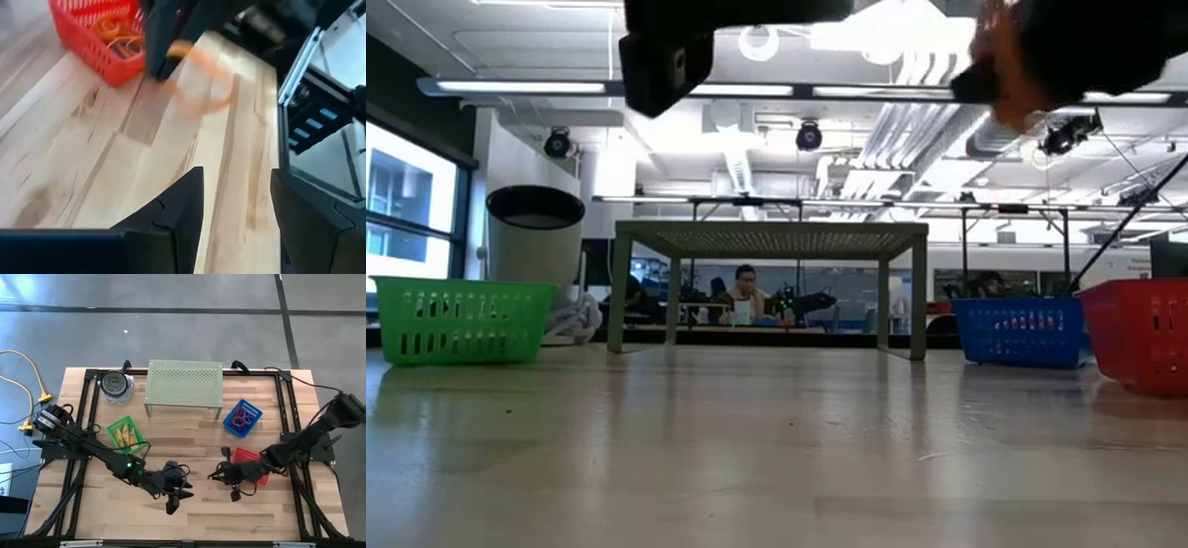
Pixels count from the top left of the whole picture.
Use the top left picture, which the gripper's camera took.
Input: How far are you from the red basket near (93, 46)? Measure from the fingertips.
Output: 23.7 cm
